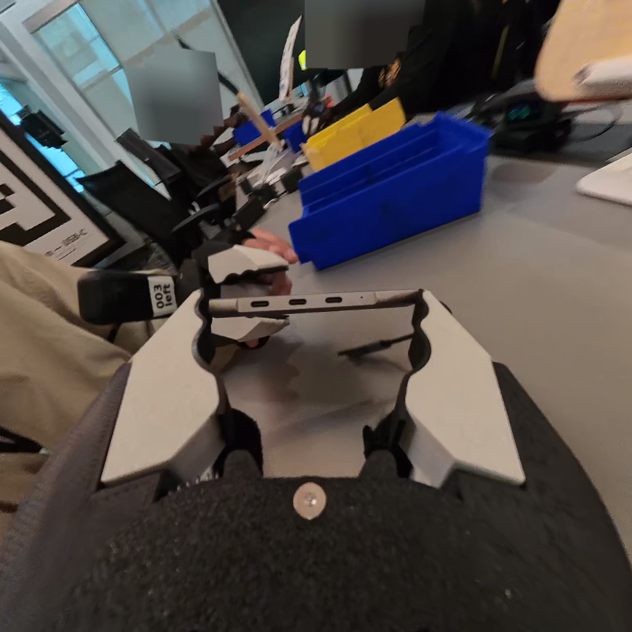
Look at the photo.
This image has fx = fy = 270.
<question>How far from pixel (309,176) is pixel (414,293)? (in centimeters) Roughly is fine.</question>
<answer>Roughly 51cm in a straight line.</answer>
<question>I want to know how far pixel (17,212) is from the camera. (in centimeters) Roughly is fine.</question>
<answer>Approximately 50cm.</answer>
<question>Pixel (414,293) is how far from the camera? (in centimeters) Roughly is fine.</question>
<answer>The camera is 13cm from pixel (414,293).</answer>
<question>Please tell me the depth of pixel (309,176) as seen from the camera. (in centimeters) Roughly is fine.</question>
<answer>Roughly 55cm.</answer>
<question>Can you tell how far pixel (518,401) is from the camera? (in centimeters) Roughly is fine.</question>
<answer>7cm.</answer>
<question>Nearer to camera: pixel (266,221), or pixel (559,147)?</question>
<answer>Pixel (559,147) is the nearer one.</answer>
<question>How far apart are pixel (559,147) and pixel (518,401) in real space, point to point? (in centimeters) Roughly is fine.</question>
<answer>Roughly 57cm in a straight line.</answer>
